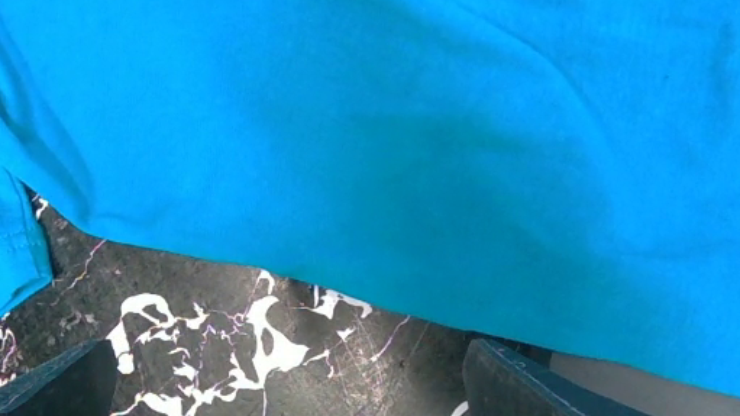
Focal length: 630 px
Q: From the jaws, how far left or right is the garment located at (545, 131)? Reply in plain English.
A: The lateral move that lines the hand up with the garment located at (545, 131) is 8.4 cm to the right.
Q: Along the approach axis only, how far from the fingertips to the garment located at (545, 131)? Reply in plain English.
A: Depth-wise, along the approach, the garment located at (545, 131) lies in front of the fingers by 7.1 cm.
